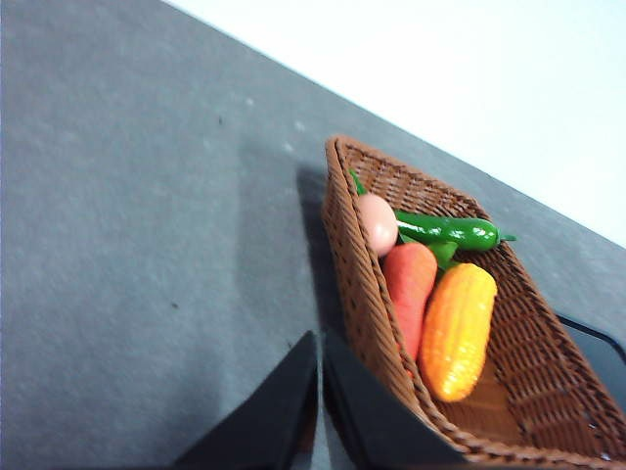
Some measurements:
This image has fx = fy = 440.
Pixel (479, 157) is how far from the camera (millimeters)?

831 mm.

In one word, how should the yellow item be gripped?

Gently

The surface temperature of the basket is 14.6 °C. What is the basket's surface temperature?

The basket's surface temperature is 14.6 °C.

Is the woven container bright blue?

No, it's brown.

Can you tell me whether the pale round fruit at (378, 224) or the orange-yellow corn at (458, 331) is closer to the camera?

The orange-yellow corn.

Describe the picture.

A brown woven basket holding several colourful food-like items sits on a dark grey speckled surface, with dark gripper fingers at the bottom edge.

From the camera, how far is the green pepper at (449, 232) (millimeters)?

418 mm.

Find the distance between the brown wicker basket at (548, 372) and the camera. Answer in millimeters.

336 mm.

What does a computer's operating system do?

It manages the computer's hardware and lets other programs run.

